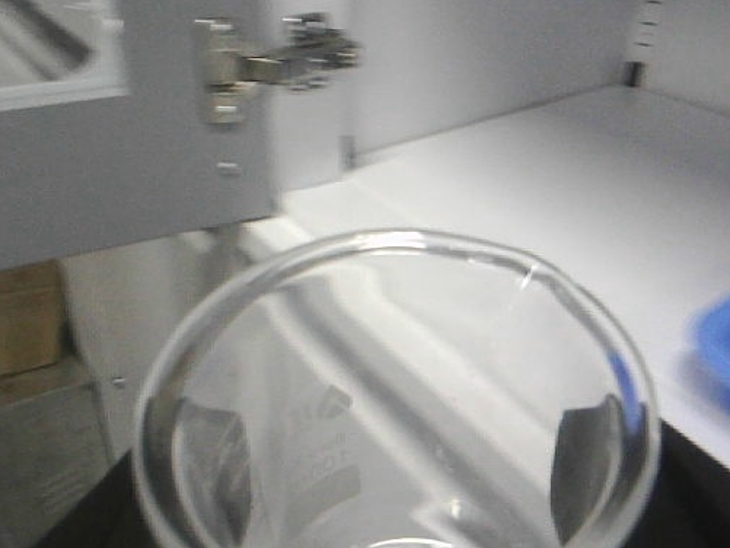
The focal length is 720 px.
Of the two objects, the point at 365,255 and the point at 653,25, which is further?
the point at 653,25

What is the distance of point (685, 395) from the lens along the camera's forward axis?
33.2cm

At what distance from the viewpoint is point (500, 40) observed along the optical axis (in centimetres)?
59.4

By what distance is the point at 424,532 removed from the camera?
125 millimetres

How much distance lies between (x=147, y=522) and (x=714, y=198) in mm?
504

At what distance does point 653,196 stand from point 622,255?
94 millimetres

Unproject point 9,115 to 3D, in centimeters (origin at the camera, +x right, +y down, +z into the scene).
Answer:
(-18.4, -8.2, 38.7)

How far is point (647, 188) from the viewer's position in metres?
0.516

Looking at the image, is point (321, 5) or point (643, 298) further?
point (321, 5)

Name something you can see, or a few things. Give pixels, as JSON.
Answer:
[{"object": "clear glass beaker", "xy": [321, 446]}, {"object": "cardboard box", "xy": [12, 325]}]

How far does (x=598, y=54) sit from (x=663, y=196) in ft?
0.749

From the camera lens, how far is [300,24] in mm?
435

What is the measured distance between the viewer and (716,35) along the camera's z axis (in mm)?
627

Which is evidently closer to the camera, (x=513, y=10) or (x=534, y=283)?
(x=534, y=283)

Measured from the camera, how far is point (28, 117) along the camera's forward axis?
39.1 centimetres

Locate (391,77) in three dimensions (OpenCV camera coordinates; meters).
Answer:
(0.020, -0.148, 0.542)

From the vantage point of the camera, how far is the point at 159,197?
445 millimetres

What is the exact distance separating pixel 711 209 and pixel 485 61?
0.219 m
